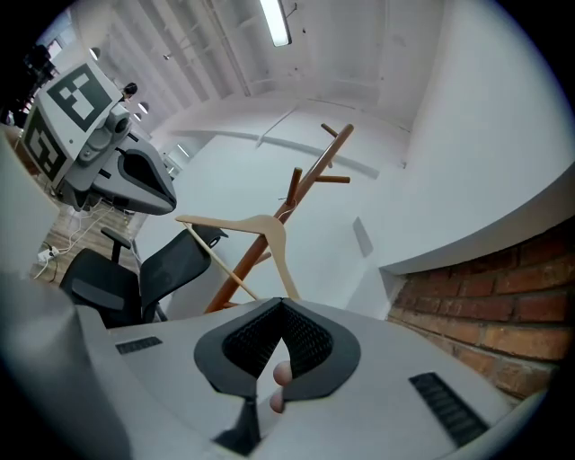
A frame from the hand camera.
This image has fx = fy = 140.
depth reading for point 368,208 ... 73 centimetres.
closest to lens, point 247,257 or point 367,188 ... Point 247,257.
depth reading for point 221,112 ... 184 centimetres.
depth reading for point 387,184 ... 81 centimetres.
